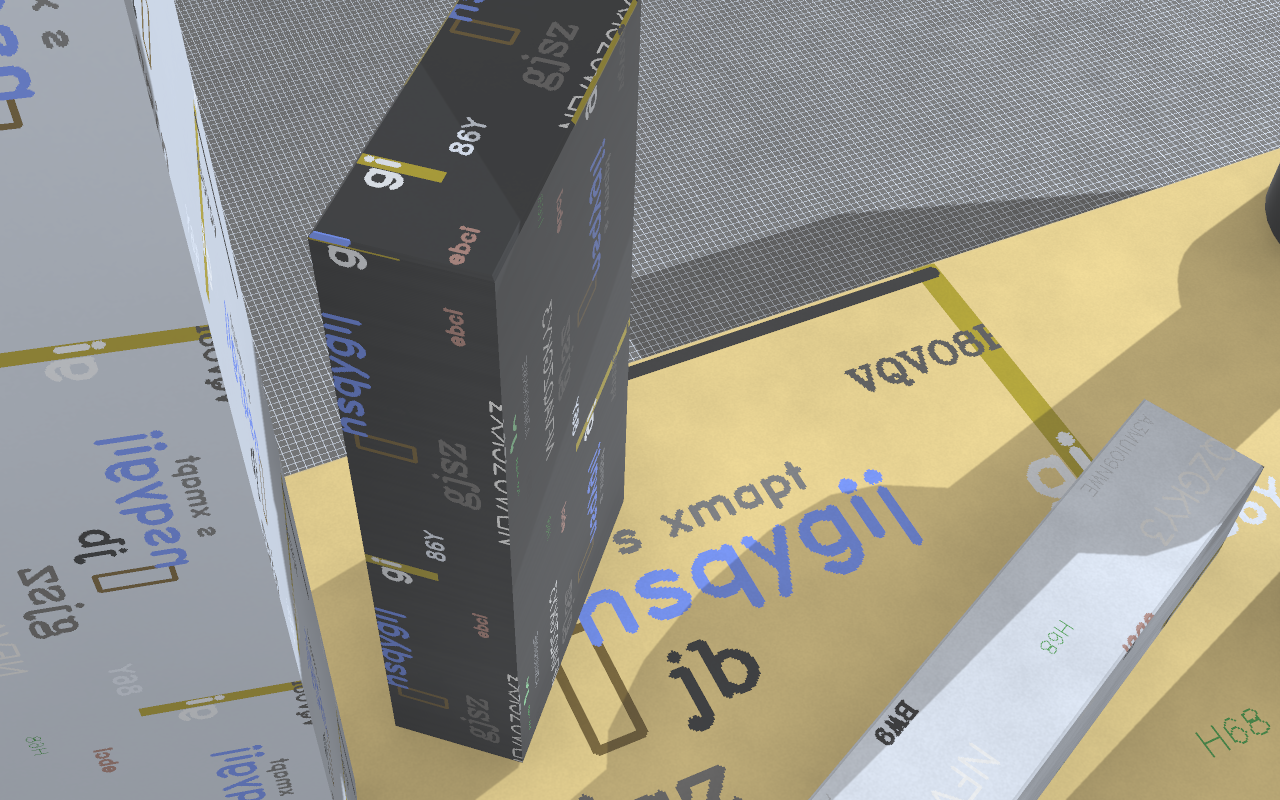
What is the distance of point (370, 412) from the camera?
32.8cm

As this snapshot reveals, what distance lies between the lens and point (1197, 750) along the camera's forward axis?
0.436 m

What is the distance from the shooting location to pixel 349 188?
30.1cm

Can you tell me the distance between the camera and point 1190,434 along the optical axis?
0.452 m

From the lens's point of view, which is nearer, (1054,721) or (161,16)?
(161,16)

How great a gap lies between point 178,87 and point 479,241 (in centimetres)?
8.1

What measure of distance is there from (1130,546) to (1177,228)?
0.186 m

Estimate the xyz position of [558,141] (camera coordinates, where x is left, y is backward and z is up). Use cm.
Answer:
(1.6, -31.1, 5.0)

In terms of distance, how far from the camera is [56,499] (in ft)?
0.760

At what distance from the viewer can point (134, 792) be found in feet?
0.981

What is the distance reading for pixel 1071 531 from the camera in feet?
1.407

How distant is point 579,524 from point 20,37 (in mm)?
266

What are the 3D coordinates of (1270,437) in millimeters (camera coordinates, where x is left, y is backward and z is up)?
(-201, -509, -12)

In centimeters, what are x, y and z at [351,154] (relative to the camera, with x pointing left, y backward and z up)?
(33.9, -188.1, 28.9)

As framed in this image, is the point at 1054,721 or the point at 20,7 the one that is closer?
the point at 20,7

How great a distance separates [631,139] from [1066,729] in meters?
0.178

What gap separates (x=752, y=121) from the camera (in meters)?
1.941

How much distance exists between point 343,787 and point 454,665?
0.151ft

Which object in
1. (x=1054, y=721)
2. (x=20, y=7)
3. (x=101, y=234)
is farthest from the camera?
(x=1054, y=721)

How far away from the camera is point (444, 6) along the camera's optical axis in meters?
2.071

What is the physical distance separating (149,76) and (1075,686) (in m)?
0.290

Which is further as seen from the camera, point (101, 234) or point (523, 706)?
point (523, 706)

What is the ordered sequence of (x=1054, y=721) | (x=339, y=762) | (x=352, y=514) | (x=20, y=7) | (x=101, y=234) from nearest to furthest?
(x=20, y=7) → (x=101, y=234) → (x=339, y=762) → (x=1054, y=721) → (x=352, y=514)
